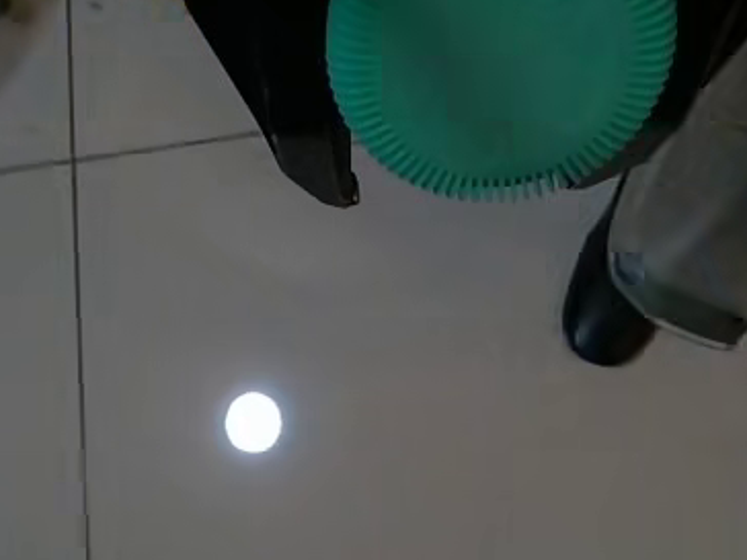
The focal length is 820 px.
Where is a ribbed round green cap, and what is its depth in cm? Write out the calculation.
Position in the image: (501, 17)
Edges: (329, 15), (674, 15)
Apparent size = 674 - 329 = 345 px
Actual size ≈ 3.0 cm
Distance = focal length × actual size / apparent size = 820 × 3.0 / 345 = 7.1 cm
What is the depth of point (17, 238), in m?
0.653
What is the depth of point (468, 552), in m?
0.581
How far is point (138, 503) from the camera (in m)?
0.622
